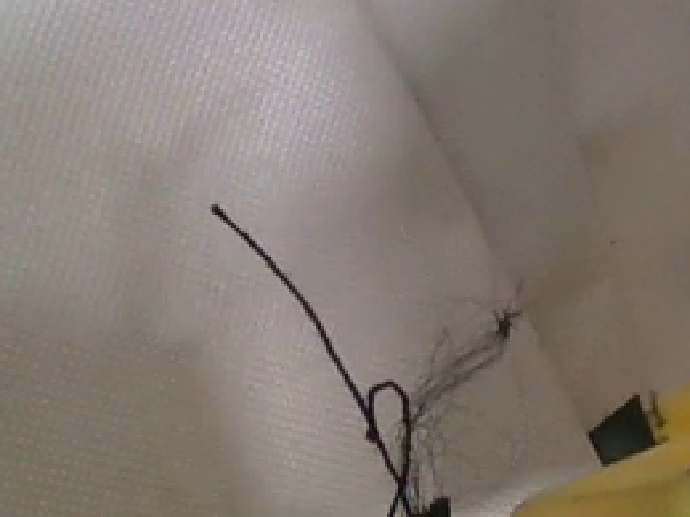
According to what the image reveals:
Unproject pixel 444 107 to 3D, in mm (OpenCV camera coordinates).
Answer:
(21, -31, 212)

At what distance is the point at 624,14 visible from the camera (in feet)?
0.726

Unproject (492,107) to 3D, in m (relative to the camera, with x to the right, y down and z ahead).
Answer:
(0.031, -0.031, 0.214)

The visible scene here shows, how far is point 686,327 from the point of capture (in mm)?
215

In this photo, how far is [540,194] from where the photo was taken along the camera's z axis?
0.214 metres

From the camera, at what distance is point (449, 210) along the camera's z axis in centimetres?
20.7

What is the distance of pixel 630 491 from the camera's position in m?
0.093

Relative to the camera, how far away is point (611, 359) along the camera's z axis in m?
0.211

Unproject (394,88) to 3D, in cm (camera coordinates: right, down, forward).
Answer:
(1.0, -3.4, 20.6)

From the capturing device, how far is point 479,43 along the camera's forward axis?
215 millimetres

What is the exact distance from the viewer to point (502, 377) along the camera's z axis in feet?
0.658

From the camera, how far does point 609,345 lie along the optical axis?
21.2 centimetres
